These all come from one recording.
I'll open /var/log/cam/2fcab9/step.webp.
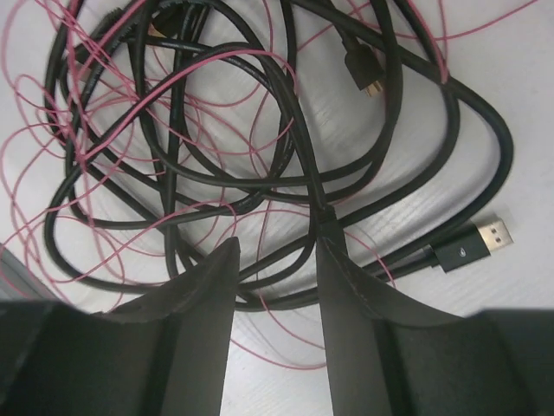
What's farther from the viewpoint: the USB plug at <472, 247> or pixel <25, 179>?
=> Pixel <25, 179>
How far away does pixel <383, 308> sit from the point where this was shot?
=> 77mm
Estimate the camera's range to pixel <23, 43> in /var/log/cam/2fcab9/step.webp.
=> 218mm
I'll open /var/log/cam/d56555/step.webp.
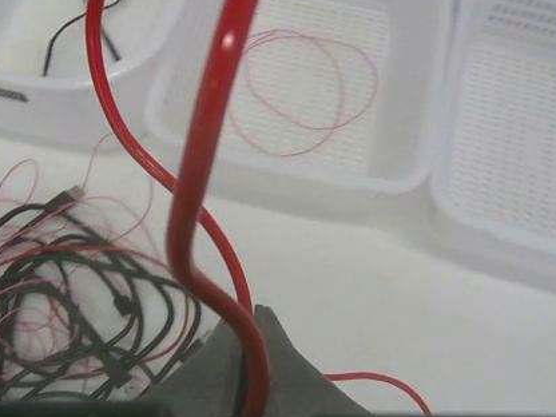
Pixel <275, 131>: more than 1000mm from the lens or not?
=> No
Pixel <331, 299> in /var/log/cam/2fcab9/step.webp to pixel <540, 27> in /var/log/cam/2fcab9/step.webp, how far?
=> 169mm
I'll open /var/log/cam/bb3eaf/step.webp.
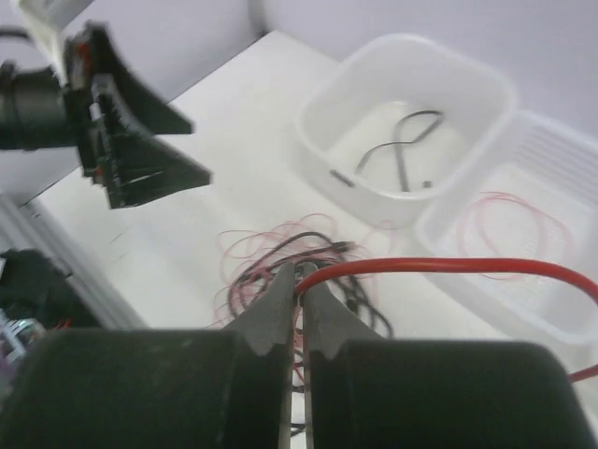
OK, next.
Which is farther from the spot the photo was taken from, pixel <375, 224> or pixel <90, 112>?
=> Pixel <375, 224>
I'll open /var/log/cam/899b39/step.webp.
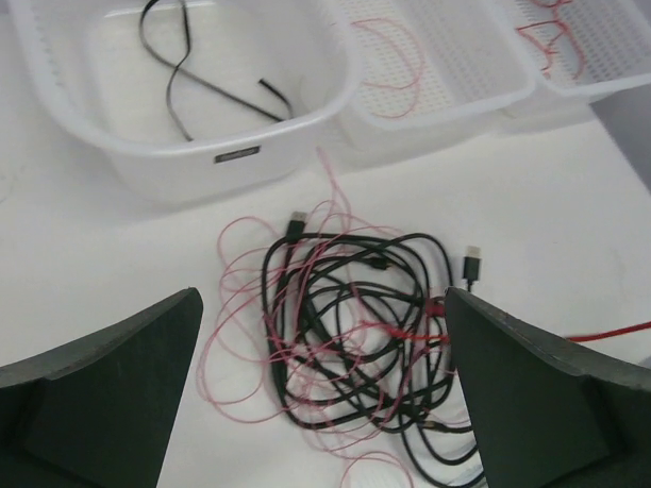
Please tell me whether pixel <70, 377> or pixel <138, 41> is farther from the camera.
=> Pixel <138, 41>
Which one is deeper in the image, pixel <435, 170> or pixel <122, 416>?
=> Pixel <435, 170>
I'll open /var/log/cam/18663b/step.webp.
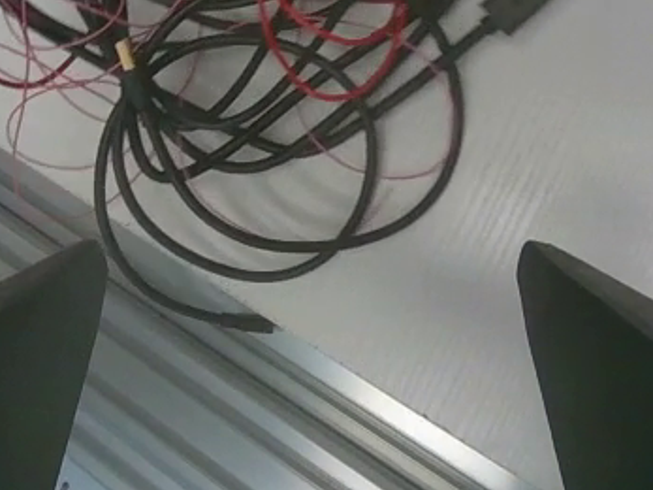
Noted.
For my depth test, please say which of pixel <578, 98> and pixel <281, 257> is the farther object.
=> Pixel <281, 257>
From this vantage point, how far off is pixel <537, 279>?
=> 140mm
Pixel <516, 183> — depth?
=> 336mm
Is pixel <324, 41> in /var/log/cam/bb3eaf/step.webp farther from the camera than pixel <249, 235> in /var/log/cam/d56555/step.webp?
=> Yes
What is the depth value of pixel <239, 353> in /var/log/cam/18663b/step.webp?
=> 389mm
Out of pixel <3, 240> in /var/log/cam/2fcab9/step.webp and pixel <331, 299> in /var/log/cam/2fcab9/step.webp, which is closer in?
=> Pixel <331, 299> in /var/log/cam/2fcab9/step.webp
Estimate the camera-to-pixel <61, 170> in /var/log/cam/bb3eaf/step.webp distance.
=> 798mm
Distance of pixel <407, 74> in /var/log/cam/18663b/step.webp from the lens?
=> 351mm
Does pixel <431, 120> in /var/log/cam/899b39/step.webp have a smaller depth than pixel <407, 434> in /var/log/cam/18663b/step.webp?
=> No
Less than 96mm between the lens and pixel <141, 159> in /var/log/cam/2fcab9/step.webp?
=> No
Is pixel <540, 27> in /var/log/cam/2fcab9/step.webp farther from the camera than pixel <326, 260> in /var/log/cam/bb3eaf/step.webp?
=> No
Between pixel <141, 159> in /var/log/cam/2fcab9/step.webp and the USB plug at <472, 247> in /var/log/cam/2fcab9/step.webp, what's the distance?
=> 209mm
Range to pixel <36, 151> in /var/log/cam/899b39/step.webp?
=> 457mm
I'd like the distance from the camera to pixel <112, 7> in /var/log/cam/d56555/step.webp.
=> 662mm
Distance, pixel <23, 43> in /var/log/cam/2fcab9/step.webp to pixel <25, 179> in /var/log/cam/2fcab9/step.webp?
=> 92mm
